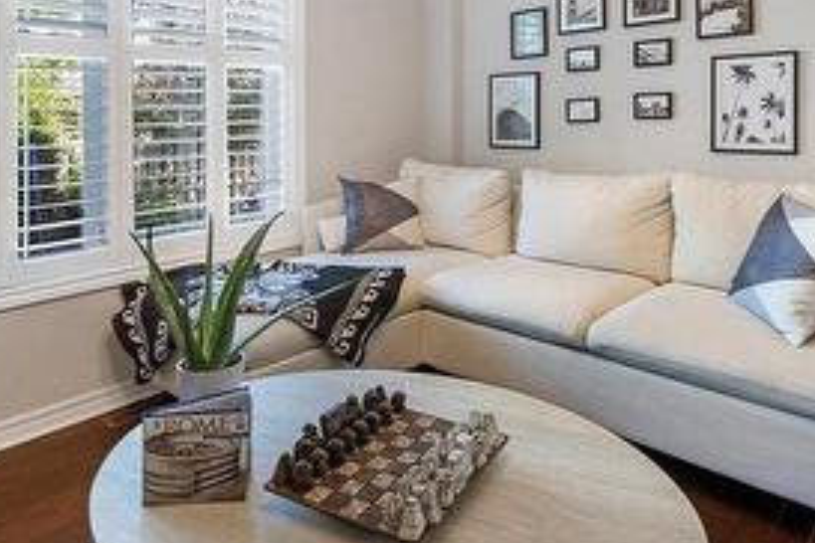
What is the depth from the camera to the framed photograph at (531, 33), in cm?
363.5
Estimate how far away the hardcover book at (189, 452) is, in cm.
128.1
